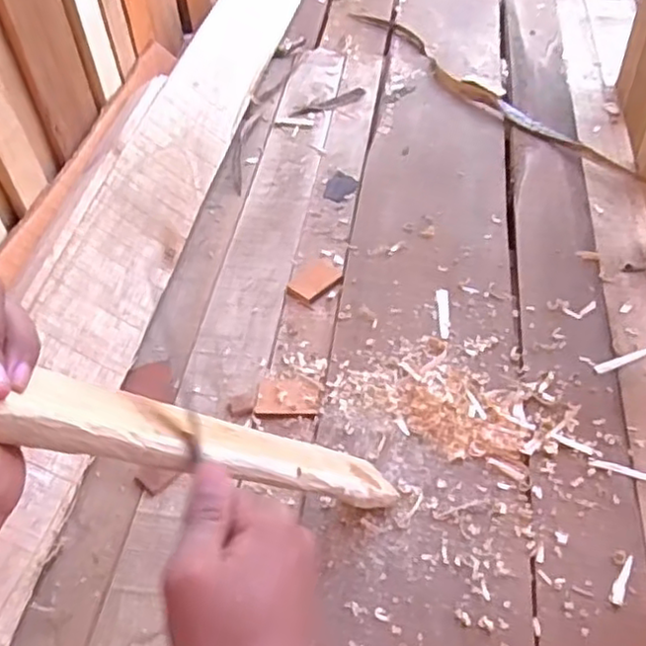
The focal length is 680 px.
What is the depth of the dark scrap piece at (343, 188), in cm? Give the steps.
Endpoints: (346, 174), (333, 202)
True size: about 4.2 cm
Apparent size = sqrt((346 - 333)^2 + (202 - 174)^2) = 31 px
Distance from the camera = focal length * true size / apparent size = 680 * 4.2 / 31 = 92.1 cm
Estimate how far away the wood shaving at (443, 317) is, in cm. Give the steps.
Endpoints: (441, 289), (445, 339)
True size: about 5.7 cm
Apparent size = sqrt((445 - 441)^2 + (339 - 289)^2) = 50 px
Distance from the camera = focal length * true size / apparent size = 680 * 5.7 / 50 = 77.5 cm
